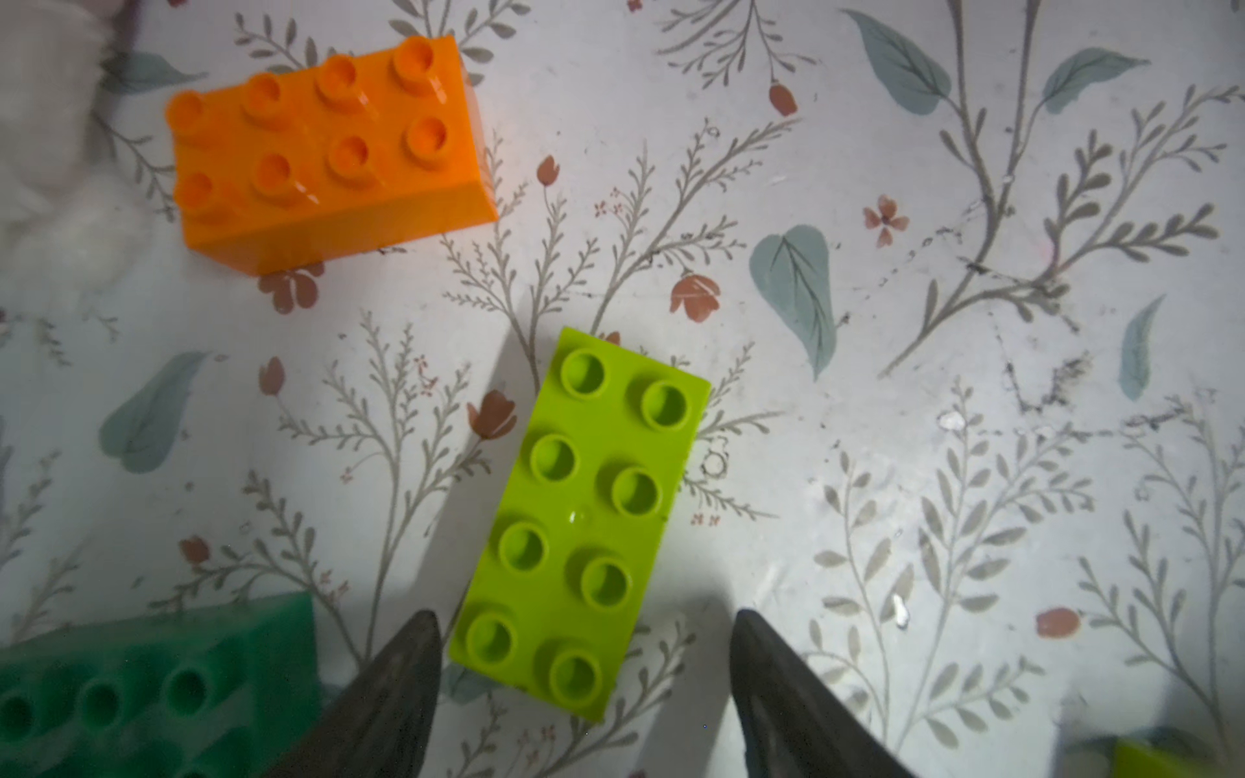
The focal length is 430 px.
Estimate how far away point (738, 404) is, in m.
0.099
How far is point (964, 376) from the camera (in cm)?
9.8
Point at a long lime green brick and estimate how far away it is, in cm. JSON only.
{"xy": [551, 609], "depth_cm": 8.4}
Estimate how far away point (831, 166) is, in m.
0.103
